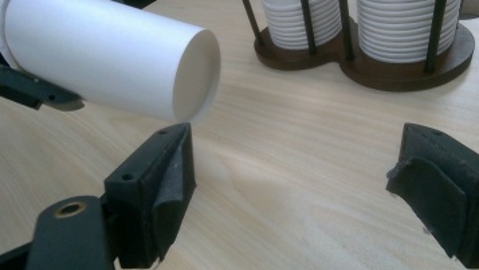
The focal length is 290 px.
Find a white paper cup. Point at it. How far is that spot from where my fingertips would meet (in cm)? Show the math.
Where the fingertips would meet: at (292, 136), depth ≈ 11.2 cm
White paper cup: at (128, 57), depth ≈ 13.7 cm
Ahead = object depth − fingertip depth = 13.7 − 11.2 = 2.5 cm
Right of the fingertips ≈ -7.5 cm
Down from the fingertips ≈ -3.6 cm
Total distance = √(ahead² + right² + down²) = √(2.5² + (-7.5)² + (-3.6)²) = 8.7 cm
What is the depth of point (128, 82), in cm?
14.0
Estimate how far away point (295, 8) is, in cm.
25.5
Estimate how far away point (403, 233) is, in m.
0.151
